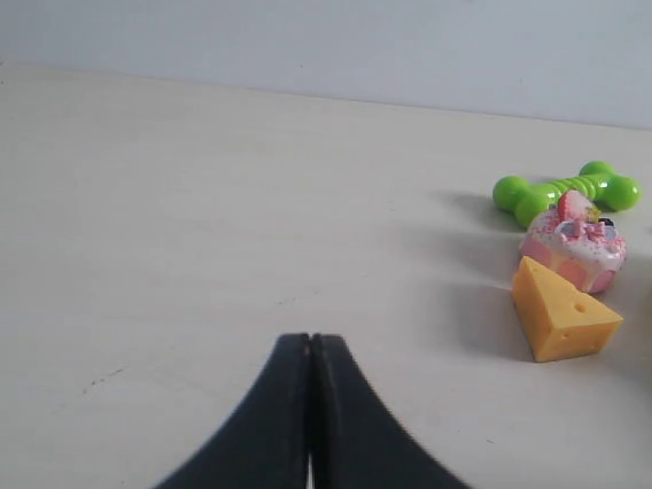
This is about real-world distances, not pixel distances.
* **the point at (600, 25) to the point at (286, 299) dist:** 47.6 cm.
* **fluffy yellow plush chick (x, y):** Can't see any fluffy yellow plush chick.
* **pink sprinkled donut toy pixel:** (573, 243)
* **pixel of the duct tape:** Not in the image.
